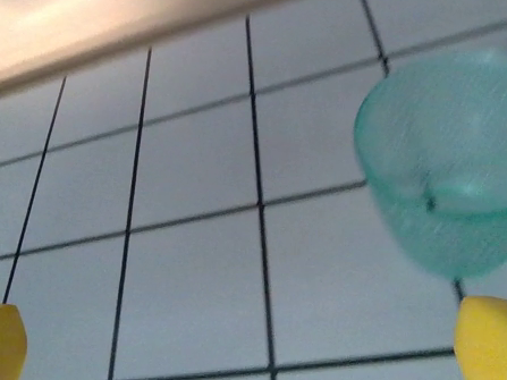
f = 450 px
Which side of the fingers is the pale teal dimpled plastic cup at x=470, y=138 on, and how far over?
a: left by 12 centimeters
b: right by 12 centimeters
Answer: b
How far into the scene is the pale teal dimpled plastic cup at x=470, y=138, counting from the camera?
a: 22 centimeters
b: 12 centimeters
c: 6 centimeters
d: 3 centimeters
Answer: a
